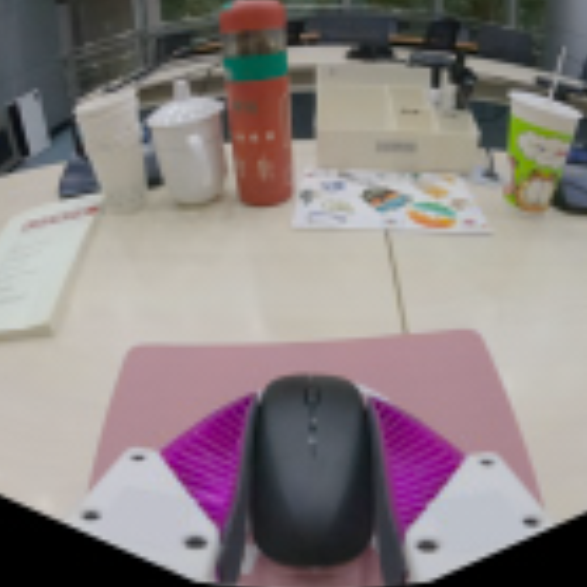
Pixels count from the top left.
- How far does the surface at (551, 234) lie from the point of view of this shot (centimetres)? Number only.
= 33.4
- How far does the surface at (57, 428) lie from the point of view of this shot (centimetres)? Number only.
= 20.3
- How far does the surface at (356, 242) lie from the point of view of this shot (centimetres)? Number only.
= 34.0
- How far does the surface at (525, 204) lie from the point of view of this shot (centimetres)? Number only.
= 35.2
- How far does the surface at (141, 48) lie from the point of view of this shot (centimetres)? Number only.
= 383.5
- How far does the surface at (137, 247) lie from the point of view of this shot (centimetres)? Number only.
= 35.8
